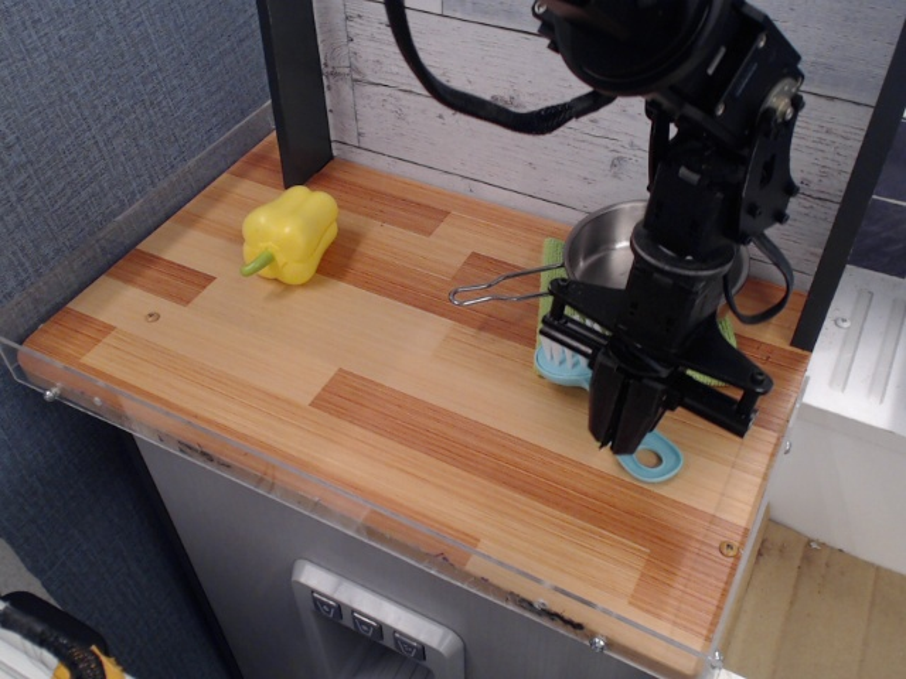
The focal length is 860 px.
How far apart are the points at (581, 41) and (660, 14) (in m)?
0.02
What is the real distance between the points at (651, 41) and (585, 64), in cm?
1.9
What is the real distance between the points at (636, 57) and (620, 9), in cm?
1.8
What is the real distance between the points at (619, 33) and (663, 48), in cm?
1.5
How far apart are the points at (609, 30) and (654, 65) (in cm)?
2.3
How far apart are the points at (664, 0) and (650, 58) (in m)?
0.01
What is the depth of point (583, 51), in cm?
23.7
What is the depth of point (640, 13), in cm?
21.7
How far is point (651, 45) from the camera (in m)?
0.23
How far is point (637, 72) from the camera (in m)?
0.23
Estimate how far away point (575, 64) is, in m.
0.24
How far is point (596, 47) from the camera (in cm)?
23.5
